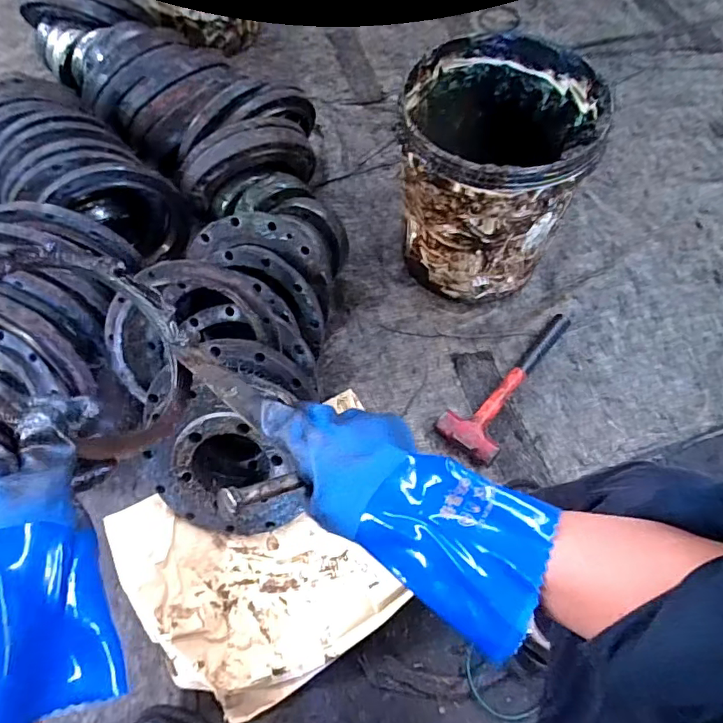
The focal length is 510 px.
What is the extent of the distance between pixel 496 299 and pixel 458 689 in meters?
0.597

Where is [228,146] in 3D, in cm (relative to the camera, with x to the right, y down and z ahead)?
(-20.3, -32.7, 77.8)

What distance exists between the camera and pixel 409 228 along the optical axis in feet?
2.733

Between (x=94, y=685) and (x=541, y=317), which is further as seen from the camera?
(x=541, y=317)

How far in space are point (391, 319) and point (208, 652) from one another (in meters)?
0.561

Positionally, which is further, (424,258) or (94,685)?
(424,258)

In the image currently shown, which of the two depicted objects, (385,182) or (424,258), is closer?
(424,258)

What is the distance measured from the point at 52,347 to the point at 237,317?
24.2 cm

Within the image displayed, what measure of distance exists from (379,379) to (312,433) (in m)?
0.510

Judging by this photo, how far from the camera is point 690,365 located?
2.695ft

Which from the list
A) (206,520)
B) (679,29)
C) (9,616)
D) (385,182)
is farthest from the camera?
(679,29)

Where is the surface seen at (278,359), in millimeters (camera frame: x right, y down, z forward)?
(-112, -2, 688)

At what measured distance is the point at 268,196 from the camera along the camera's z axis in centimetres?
83.5

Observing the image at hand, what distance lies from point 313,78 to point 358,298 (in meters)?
0.593

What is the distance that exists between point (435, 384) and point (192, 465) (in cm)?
39.7

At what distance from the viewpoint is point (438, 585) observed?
309mm

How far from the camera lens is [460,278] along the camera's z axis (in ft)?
2.777

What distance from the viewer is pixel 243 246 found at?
75.3 centimetres

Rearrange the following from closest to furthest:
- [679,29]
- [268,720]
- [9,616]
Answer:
1. [9,616]
2. [268,720]
3. [679,29]

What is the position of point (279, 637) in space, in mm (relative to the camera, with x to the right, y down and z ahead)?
(-107, 361, 667)

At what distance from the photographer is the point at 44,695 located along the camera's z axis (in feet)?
0.915

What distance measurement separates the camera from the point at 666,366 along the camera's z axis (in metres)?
0.829

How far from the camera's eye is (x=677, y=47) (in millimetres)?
1156
